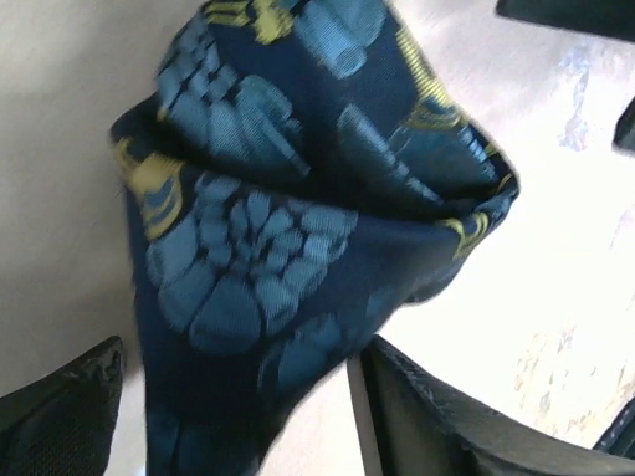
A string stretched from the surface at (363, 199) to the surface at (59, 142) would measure seventy-seven millimetres.
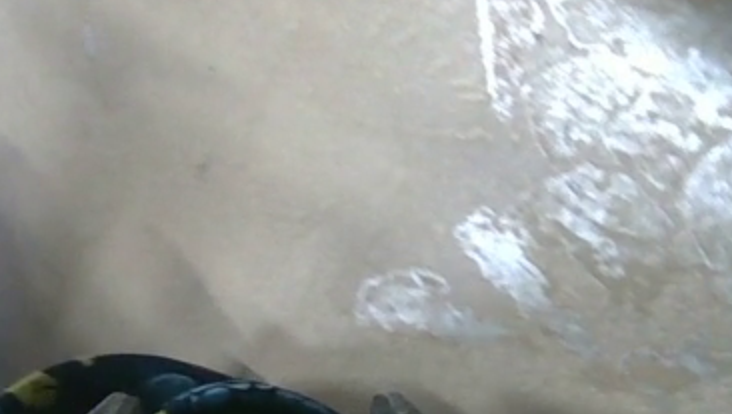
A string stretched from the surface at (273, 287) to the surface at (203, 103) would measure forty-six millimetres.
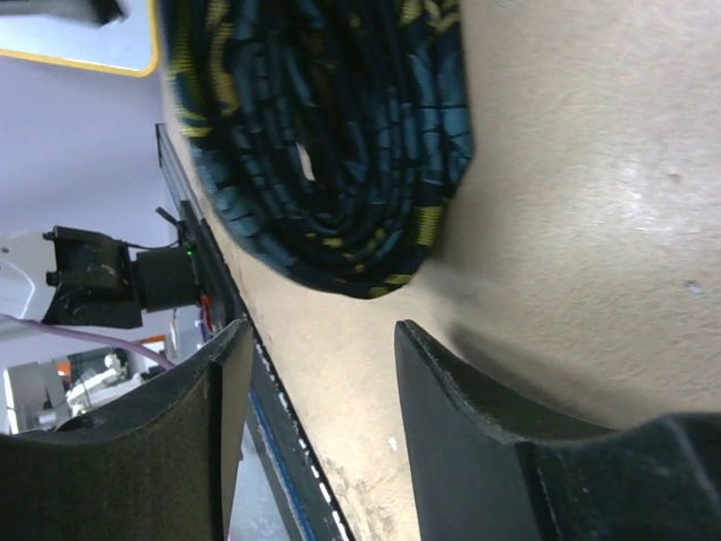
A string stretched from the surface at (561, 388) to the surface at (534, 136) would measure fifty-eight millimetres.
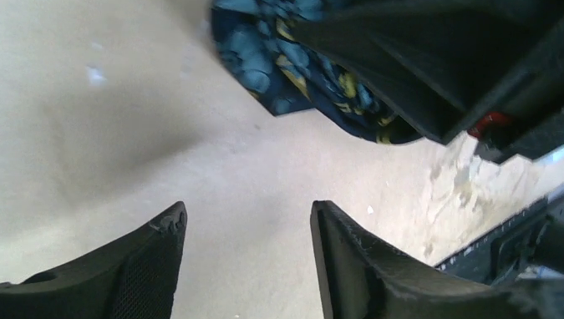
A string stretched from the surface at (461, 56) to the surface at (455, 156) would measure two hundred thirty-five millimetres.
